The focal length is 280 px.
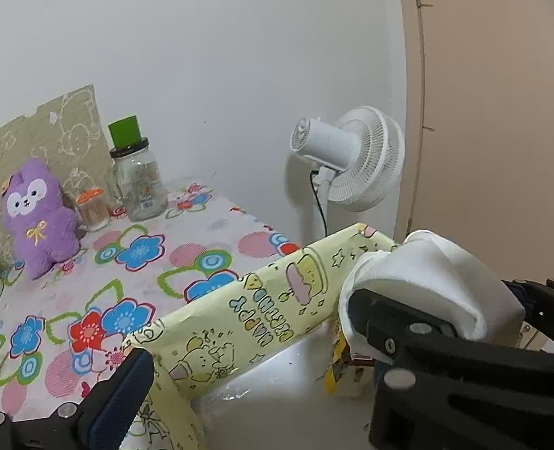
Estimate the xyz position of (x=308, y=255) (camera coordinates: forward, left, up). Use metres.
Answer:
(0.194, -0.022, -0.021)

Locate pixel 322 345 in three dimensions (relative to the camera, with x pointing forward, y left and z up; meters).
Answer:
(0.224, -0.040, -0.101)

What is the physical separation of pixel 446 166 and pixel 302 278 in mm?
1018

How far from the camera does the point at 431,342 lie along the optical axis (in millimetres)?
64

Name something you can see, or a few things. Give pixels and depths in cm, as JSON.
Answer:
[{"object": "flowered table", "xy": [129, 281], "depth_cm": 33.2}, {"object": "purple plush", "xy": [36, 221], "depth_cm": 35.7}, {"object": "small yellow packet", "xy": [344, 371], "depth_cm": 15.8}]

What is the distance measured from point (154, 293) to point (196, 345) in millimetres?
174

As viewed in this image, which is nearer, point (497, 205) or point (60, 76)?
point (60, 76)

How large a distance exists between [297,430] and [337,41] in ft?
3.063

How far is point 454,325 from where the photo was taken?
7.3cm

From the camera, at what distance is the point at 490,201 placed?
0.815 metres

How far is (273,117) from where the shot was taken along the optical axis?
72.7cm

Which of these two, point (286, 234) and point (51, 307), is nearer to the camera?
point (51, 307)

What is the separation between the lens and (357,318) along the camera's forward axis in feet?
0.349

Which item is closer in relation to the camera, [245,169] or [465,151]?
[245,169]

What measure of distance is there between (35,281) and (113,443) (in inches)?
18.56

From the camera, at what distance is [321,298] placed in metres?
0.213

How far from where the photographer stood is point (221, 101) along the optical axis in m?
0.624

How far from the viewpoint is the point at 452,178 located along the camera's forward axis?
936mm
